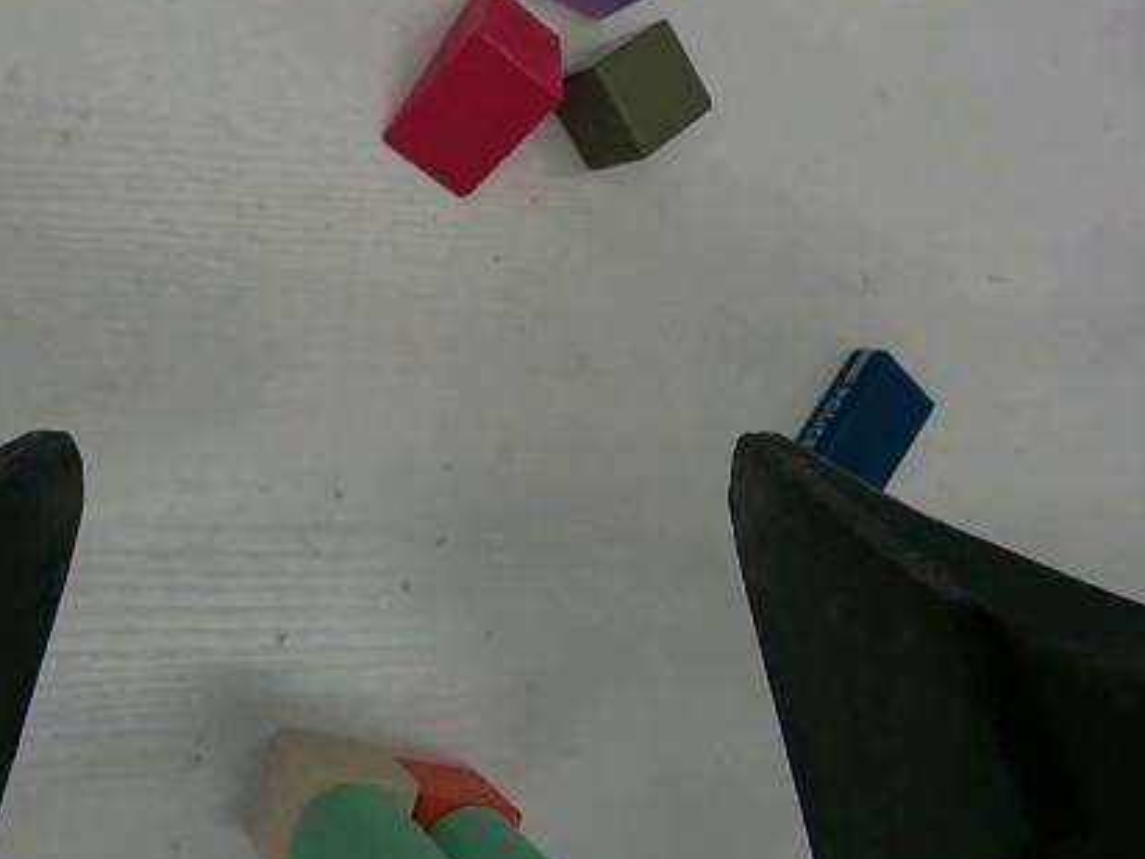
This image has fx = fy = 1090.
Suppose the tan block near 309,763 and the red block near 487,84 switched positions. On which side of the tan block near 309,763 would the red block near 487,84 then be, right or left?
left
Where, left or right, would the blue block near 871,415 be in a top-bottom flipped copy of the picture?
right
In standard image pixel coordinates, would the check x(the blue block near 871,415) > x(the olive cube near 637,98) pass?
yes
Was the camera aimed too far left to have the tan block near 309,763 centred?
no
